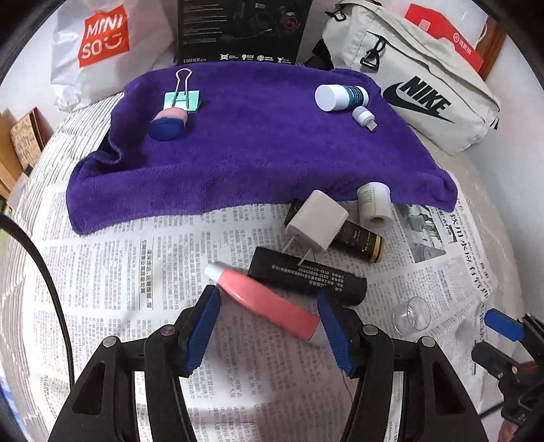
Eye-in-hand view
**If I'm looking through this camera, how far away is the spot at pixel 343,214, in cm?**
11.9cm

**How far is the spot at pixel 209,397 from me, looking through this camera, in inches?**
3.6in

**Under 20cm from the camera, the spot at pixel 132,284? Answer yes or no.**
yes

